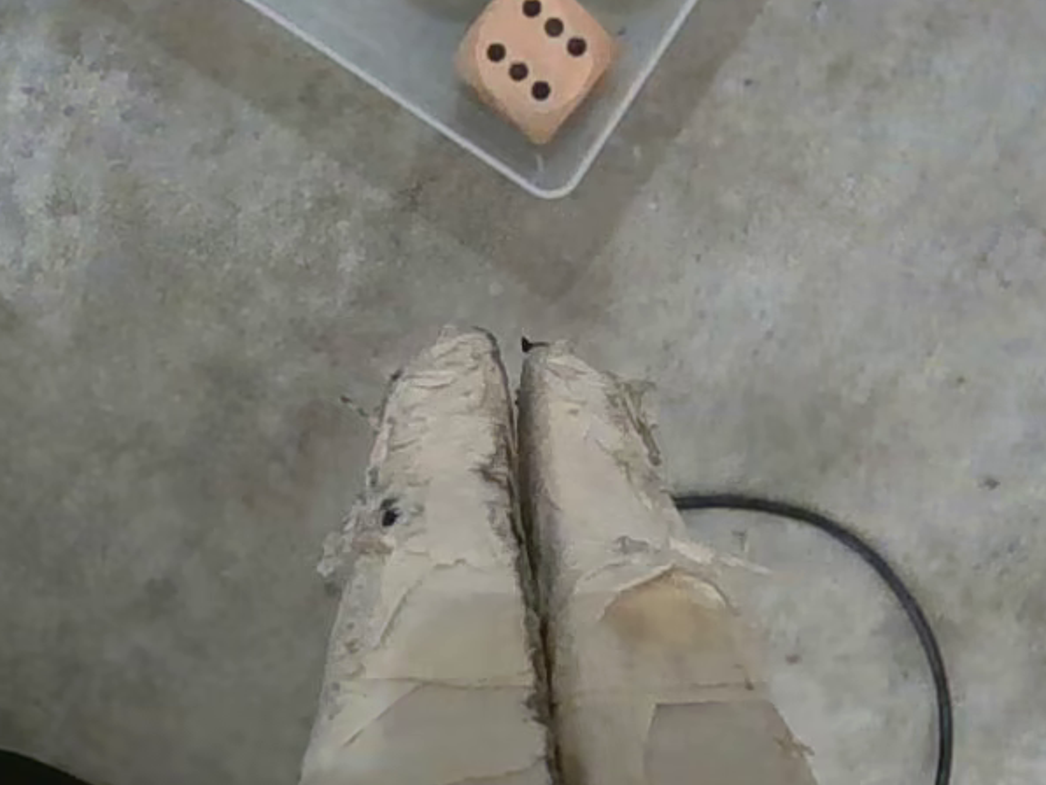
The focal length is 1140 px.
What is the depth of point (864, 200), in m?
0.476
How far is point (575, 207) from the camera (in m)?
0.485
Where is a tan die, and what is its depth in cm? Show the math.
Location: (537, 58)
Endpoints: (489, 106), (579, 3)
Apparent span = sqrt((579 - 489)^2 + (106 - 3)^2) = 137 px
Actual span ≈ 5.0 cm
Distance = focal length * actual span / apparent span = 1140 * 5.0 / 137 = 41.6 cm
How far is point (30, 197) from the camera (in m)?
0.501
